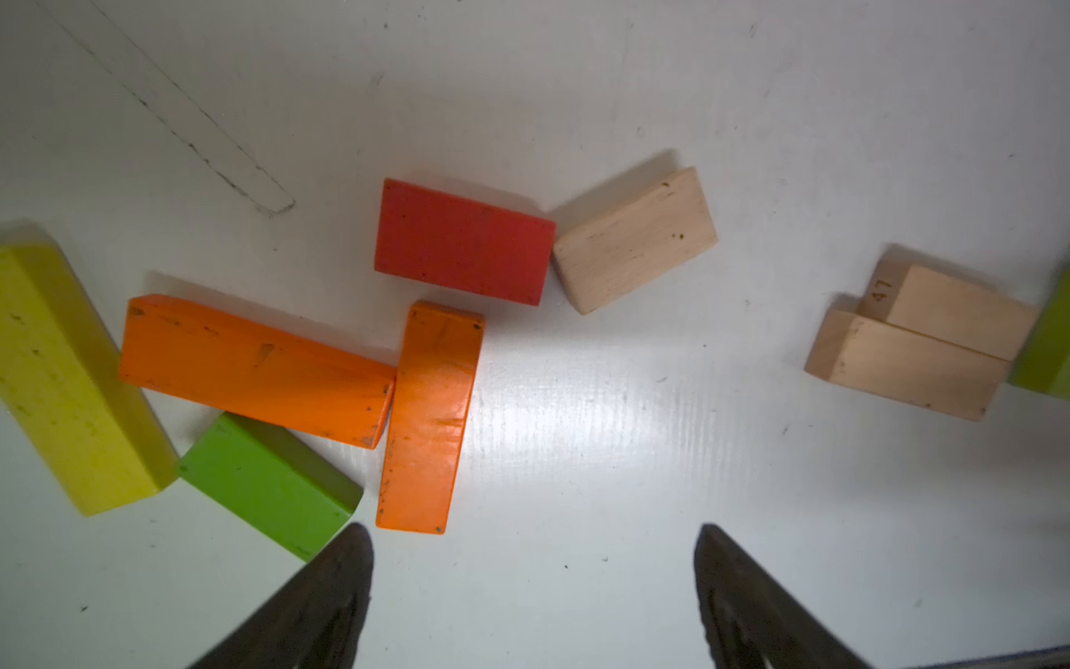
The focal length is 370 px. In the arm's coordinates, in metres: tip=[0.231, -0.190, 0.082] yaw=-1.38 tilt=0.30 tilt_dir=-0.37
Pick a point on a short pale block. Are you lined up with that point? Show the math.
Short pale block: pixel (634, 241)
Where the gripper would land: (506, 422)
Gap right in the picture ≈ 0.046 m
Gap up in the picture ≈ 0.071 m
Picture right, in the arm's axes = (cos(yaw), sin(yaw)) = (cos(-1.38), sin(-1.38)) = (0.190, -0.982)
Picture up, in the arm's axes = (-sin(yaw), cos(yaw)) = (0.982, 0.190)
Move = gap right × picture right + gap up × picture up = 0.046 × (0.190, -0.982) + 0.071 × (0.982, 0.190) = (0.078, -0.032) m
New position = tip + move = (0.231, -0.190) + (0.078, -0.032) = (0.309, -0.222) m
Length of the move = √(0.078² + (-0.032)²) = 0.084 m
Lined up (within 0.02 m)? 0.084 ≥ 0.02, so no
